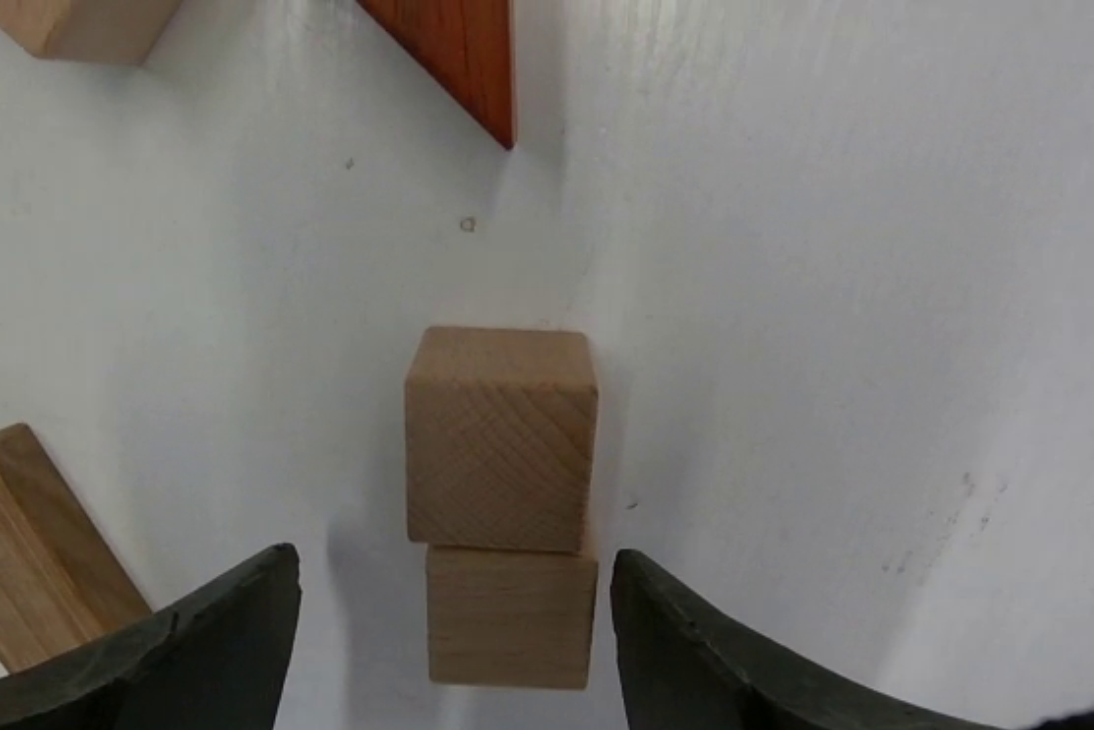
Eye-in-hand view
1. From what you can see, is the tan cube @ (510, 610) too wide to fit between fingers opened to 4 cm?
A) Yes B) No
B
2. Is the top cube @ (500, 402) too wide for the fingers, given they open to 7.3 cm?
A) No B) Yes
A
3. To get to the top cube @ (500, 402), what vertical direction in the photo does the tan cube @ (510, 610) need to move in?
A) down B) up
B
